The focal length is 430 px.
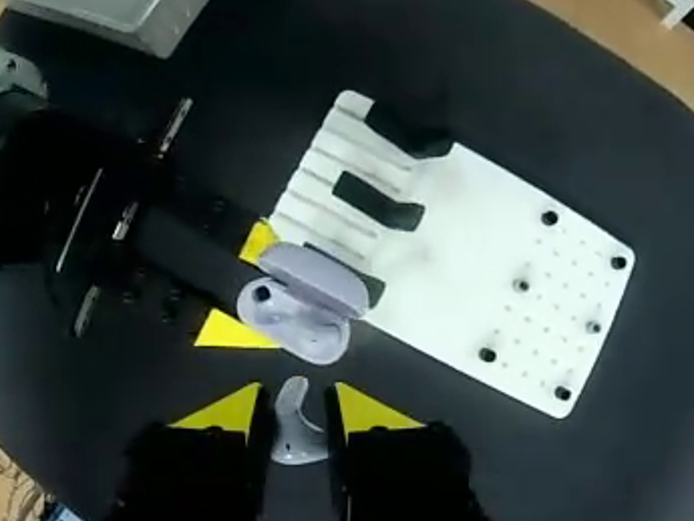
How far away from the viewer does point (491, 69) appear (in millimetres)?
336

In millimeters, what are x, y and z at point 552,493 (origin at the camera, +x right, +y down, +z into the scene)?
(188, 212, 310)

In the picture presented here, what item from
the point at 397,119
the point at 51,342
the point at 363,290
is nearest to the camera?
the point at 363,290

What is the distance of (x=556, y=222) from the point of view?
30.7 centimetres

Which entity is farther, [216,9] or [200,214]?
[216,9]

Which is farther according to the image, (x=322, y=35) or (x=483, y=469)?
(x=322, y=35)

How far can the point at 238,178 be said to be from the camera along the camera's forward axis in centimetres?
33.2

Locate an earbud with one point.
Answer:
[294, 423]

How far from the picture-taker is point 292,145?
1.093 feet

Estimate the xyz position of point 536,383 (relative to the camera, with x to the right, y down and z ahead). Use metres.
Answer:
(0.154, 0.101, 0.313)

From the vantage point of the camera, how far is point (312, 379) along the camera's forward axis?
32.3 cm

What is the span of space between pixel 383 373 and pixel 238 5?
0.355 meters

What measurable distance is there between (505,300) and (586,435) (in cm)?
15.4

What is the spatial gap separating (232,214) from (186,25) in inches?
10.49

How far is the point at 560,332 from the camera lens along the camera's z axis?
315 millimetres

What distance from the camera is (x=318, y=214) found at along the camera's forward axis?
0.322 metres

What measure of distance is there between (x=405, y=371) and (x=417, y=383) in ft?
0.046

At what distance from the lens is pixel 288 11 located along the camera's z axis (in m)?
0.342
